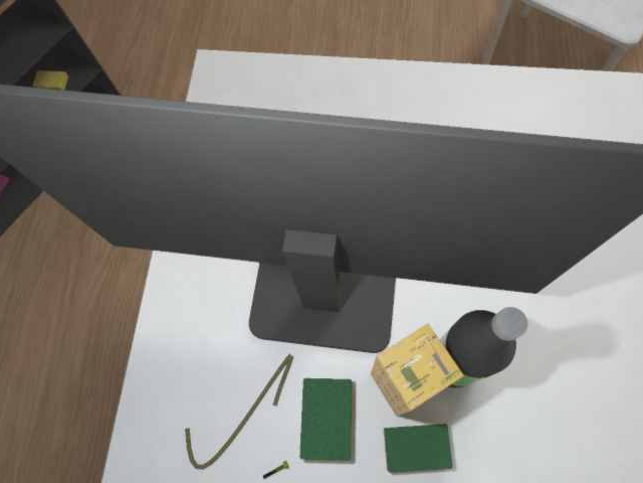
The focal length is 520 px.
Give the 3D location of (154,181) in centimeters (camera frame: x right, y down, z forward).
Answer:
(-15.8, -5.6, 49.5)

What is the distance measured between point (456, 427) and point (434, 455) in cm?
6.0

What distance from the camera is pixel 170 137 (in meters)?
0.410

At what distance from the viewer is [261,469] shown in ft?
2.430

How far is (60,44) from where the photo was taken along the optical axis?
1.926 m

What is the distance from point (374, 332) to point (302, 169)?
0.421 meters

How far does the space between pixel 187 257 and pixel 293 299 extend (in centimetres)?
19.3

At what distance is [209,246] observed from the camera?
0.661m

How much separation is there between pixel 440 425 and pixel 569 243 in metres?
0.348

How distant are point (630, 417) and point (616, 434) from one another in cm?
3.3

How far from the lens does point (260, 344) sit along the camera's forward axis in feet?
2.631

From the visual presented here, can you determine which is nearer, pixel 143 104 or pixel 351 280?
pixel 143 104

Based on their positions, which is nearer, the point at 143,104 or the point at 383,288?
the point at 143,104

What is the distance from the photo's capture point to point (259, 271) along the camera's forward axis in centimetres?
83.3

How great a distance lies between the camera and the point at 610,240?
2.719ft

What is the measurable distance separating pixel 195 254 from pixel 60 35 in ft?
4.431

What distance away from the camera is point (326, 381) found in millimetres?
738

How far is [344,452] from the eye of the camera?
70.5 centimetres

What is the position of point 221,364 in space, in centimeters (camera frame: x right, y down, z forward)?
(-15.2, 18.7, 79.5)

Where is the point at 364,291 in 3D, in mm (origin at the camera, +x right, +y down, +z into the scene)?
(67, 78, 812)
